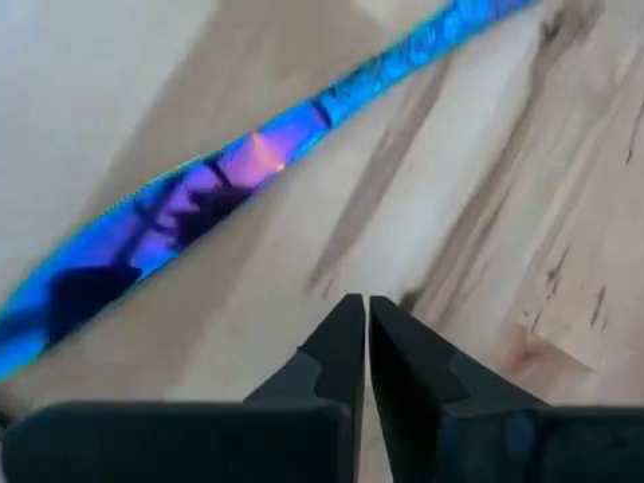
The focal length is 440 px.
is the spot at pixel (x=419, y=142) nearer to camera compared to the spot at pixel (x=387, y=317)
No.
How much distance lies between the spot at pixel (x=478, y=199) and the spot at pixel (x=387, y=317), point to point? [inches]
2.8
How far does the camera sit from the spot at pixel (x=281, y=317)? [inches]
5.1
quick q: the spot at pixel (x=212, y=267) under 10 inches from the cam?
Yes.
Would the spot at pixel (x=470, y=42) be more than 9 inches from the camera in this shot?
No.
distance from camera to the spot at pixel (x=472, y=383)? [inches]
2.5
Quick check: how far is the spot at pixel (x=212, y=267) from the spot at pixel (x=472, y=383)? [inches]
3.2
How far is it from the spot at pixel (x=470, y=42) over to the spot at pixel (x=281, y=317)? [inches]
4.2
